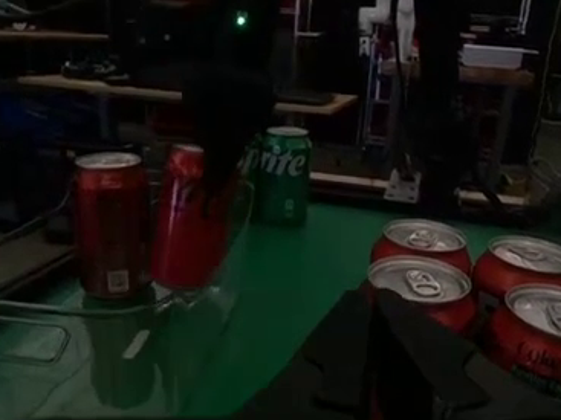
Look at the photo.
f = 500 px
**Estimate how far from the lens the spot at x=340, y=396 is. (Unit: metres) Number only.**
0.060

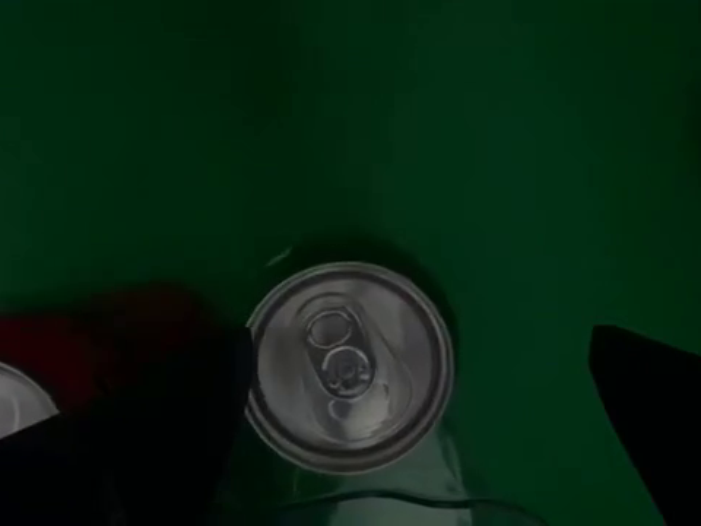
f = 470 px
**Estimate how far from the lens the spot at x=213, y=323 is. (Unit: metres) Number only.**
0.241

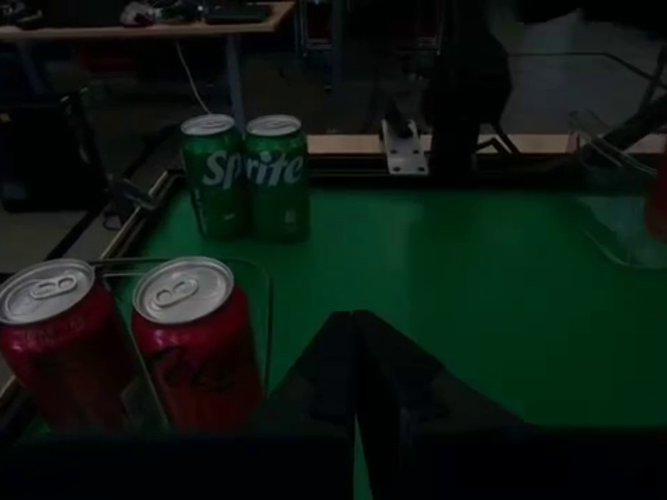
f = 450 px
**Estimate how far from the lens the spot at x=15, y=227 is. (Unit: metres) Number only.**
2.040

